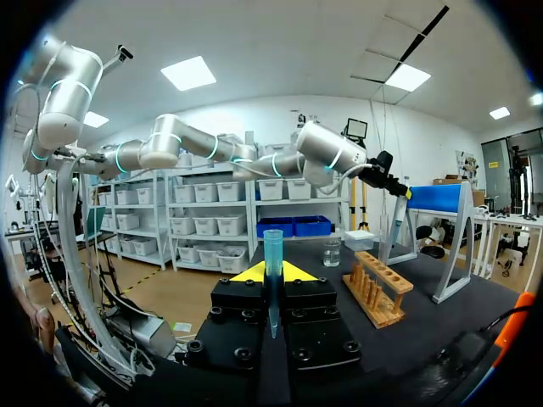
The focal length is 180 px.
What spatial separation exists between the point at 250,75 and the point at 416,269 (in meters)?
2.599

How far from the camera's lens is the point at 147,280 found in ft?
5.539

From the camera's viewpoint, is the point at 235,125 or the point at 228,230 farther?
the point at 235,125

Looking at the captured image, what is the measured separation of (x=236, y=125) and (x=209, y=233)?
5.475 feet

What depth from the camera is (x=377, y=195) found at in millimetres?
2483

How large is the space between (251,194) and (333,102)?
6.668ft

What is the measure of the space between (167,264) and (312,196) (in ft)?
7.854

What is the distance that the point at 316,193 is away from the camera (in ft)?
6.603

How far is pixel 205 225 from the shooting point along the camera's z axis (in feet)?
6.871

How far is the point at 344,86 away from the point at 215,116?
6.974ft

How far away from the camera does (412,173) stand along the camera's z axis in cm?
246.7

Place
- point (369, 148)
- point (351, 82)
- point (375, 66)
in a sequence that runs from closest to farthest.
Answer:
point (375, 66)
point (351, 82)
point (369, 148)

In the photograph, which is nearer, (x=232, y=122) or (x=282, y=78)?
(x=282, y=78)

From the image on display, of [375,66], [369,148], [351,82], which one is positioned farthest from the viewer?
[369,148]

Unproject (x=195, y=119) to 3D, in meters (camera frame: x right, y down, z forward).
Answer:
(-1.362, -1.333, 2.649)

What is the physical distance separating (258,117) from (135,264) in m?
3.136

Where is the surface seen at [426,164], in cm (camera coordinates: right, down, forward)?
(286.8, -63.9, 245.0)

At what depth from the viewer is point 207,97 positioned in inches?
96.60

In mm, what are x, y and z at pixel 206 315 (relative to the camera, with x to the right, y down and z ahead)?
(-599, 1033, 1232)

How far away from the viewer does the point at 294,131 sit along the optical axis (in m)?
2.552

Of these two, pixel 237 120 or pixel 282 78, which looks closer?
pixel 282 78

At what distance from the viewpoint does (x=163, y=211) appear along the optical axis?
101.97 inches

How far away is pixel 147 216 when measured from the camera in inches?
104.23
